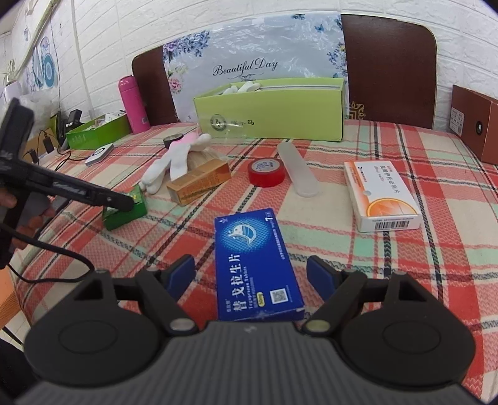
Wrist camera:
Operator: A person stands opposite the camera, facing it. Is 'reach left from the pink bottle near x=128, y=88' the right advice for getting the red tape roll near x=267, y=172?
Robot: yes
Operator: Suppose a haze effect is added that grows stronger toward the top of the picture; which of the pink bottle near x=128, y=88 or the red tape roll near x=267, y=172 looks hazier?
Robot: the pink bottle
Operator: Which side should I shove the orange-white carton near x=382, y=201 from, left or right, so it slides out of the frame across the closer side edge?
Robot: left
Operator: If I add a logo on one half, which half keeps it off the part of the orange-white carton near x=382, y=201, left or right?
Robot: left
